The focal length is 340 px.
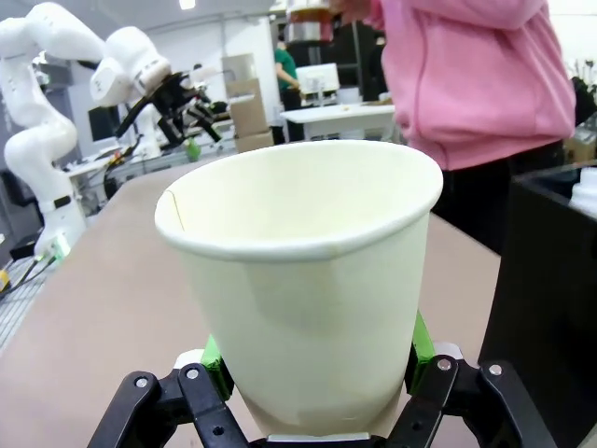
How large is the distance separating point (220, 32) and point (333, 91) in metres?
2.58

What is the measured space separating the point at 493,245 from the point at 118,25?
6.22 meters

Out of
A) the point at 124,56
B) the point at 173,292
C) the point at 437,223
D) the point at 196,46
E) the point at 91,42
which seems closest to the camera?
the point at 173,292

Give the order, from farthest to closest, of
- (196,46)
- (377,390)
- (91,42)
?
(196,46), (91,42), (377,390)

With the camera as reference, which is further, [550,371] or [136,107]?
[136,107]

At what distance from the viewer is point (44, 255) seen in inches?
30.14

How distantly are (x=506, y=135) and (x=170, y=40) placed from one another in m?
6.68

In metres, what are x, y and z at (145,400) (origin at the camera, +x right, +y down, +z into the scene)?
(-0.045, 0.049, 0.083)

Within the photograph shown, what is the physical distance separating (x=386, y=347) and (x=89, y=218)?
2.70 meters

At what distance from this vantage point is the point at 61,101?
198.11 inches

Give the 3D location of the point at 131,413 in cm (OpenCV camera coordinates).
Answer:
(-4.6, 5.0, 7.6)

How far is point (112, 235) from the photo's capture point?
1.874 ft

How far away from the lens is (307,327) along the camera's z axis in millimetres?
73

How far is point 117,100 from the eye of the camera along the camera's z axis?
2.066 feet

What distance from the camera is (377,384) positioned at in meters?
0.09

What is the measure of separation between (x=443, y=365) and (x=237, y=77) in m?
6.69

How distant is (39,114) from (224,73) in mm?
5894

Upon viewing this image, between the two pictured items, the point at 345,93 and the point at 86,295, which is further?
the point at 345,93

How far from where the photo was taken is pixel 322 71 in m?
4.97

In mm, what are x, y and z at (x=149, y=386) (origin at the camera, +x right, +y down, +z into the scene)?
(-45, 47, 88)

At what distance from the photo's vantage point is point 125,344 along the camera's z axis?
0.966 ft

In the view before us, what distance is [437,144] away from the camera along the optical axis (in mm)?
492

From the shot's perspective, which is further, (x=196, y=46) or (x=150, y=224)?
(x=196, y=46)
